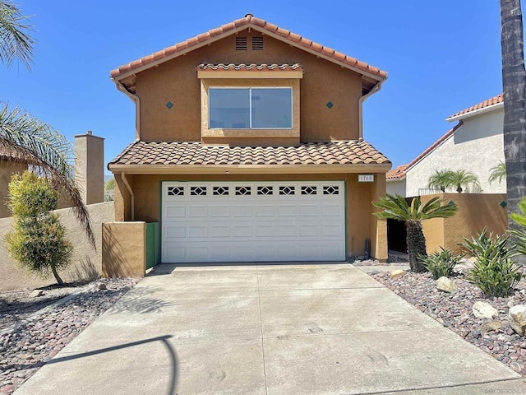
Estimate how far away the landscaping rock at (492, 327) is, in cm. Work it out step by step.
Edges: (480, 328), (501, 323)
Physical size ≈ 30.4 cm
Size in the image = √((501 − 480)² + (328 − 323)²) = 22 px
Focal length ≈ 350 px
Distance from the camera = focal length × physical size ÷ size in the image = 350 × 30.4 ÷ 22 = 483.6 cm
